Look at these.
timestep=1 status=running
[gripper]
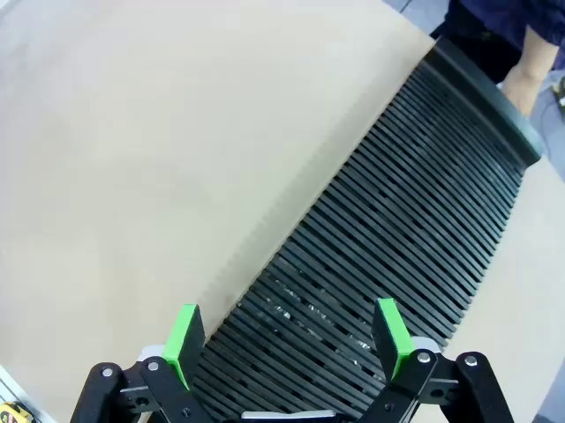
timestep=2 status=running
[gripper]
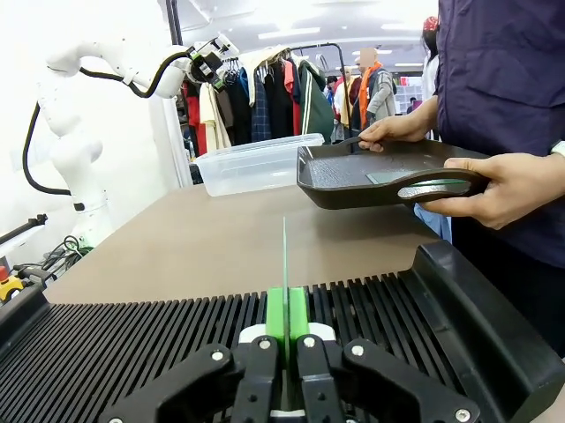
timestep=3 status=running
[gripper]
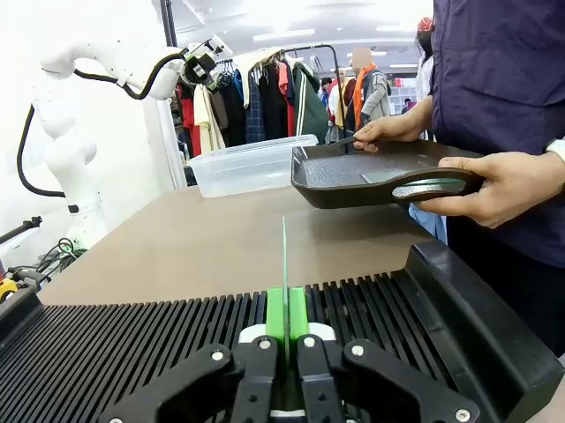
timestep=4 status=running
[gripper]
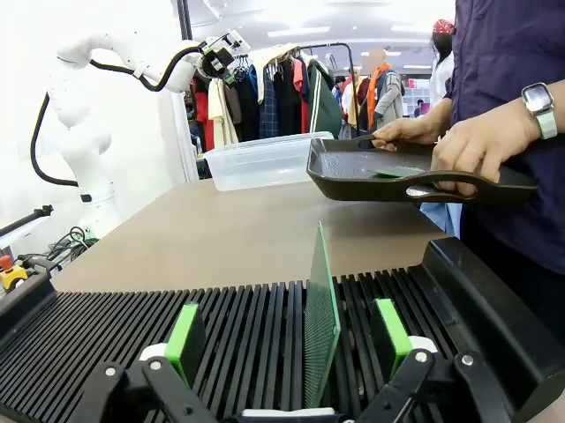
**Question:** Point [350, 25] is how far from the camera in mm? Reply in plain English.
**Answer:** Close to 4670 millimetres.

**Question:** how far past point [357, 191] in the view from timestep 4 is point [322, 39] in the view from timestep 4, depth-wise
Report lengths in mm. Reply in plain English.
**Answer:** 5076 millimetres.

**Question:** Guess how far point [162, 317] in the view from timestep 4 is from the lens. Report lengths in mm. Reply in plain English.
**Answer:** I'd say 262 millimetres.

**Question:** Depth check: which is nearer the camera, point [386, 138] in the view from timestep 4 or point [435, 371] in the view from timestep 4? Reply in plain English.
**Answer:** The nearer one is point [435, 371] in the view from timestep 4.

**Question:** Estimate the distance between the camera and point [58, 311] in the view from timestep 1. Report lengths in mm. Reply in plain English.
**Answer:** The camera is 213 millimetres from point [58, 311] in the view from timestep 1.

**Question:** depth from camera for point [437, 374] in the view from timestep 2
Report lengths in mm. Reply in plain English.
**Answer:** 164 millimetres.

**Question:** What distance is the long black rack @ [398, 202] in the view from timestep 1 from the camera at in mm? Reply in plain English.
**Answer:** 251 millimetres, roughly.

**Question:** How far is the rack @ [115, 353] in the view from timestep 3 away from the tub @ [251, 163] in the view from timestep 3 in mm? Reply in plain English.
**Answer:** I get 572 millimetres.

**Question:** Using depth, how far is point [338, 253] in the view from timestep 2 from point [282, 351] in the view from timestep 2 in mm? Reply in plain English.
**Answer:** The distance is about 269 millimetres.

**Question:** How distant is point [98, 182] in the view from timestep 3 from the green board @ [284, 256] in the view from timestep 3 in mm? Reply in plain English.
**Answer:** Approximately 1933 millimetres.

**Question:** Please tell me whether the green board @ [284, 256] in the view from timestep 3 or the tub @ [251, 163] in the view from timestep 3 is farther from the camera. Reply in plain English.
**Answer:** That would be the tub.

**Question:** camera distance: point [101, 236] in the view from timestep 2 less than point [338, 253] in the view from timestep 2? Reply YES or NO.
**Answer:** NO

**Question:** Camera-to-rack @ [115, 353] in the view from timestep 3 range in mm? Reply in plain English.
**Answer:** It's 223 millimetres away.

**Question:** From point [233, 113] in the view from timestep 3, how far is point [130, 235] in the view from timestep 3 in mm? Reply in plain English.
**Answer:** Looks like 1508 millimetres.

